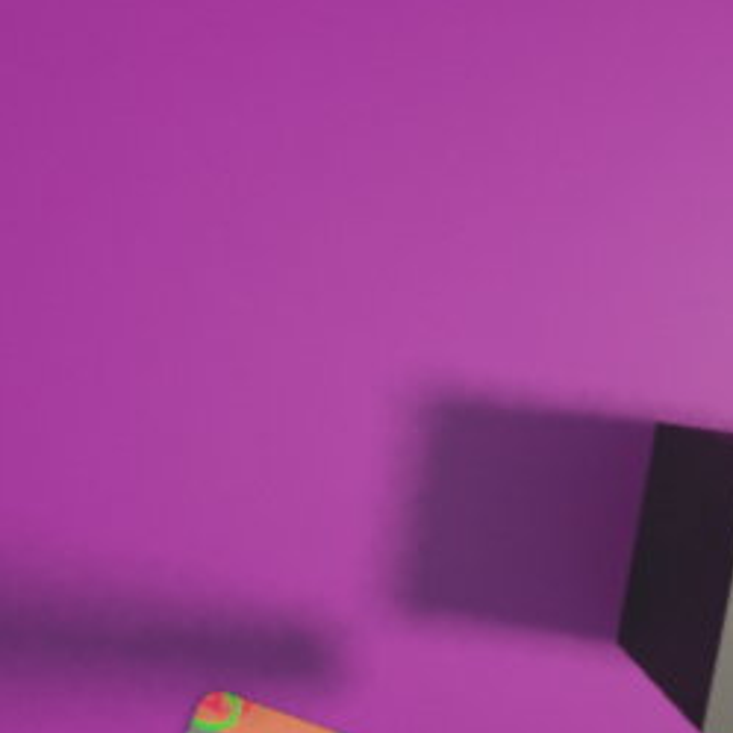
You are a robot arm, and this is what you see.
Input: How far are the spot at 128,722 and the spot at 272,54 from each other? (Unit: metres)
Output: 0.100
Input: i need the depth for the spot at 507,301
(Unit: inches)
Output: 6.0
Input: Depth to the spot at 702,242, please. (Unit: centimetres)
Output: 15.3
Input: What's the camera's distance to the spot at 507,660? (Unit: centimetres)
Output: 15.4
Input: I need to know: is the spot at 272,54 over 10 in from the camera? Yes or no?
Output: No
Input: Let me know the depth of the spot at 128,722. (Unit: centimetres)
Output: 15.2
